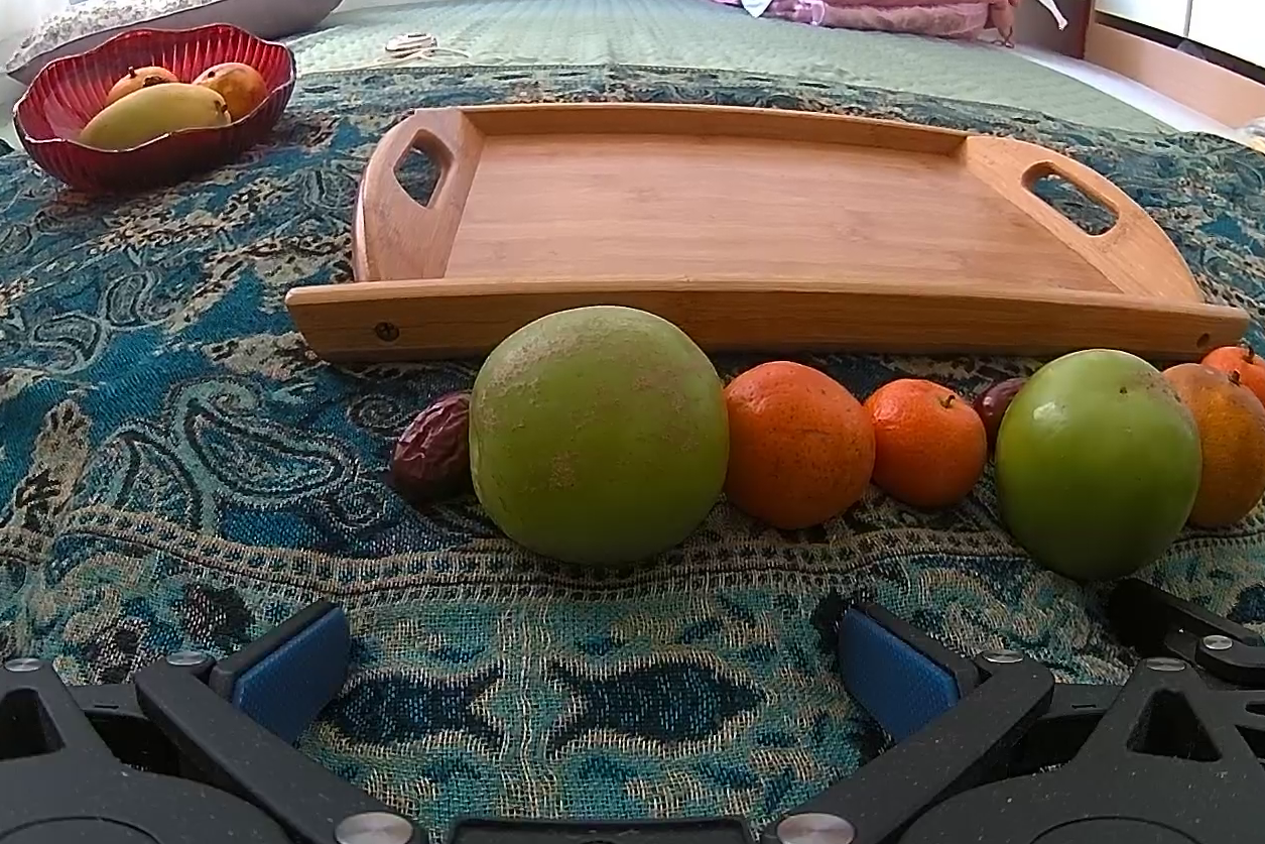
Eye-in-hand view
Before I pick it up, is the larger green apple @ (599, 433) wider than 7 cm?
no
Which lies at a shorter distance from the camera: the patterned cloth @ (49, 402) or the larger green apple @ (599, 433)? Answer in a sentence.
I'd say the larger green apple.
Say the depth of the wooden tray @ (735, 221). Answer in a sentence.
It's roughly 31.1 cm from the lens.
